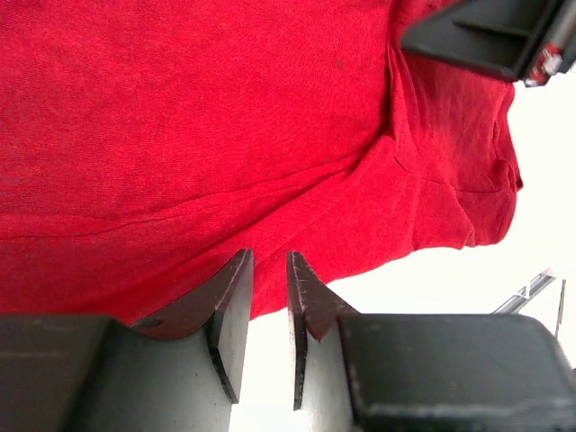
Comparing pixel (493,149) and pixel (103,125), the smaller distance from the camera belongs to pixel (103,125).
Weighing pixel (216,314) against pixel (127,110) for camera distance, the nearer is pixel (216,314).
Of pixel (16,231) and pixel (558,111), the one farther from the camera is pixel (558,111).
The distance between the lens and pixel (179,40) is 159 mm.
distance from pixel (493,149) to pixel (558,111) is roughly 223 mm
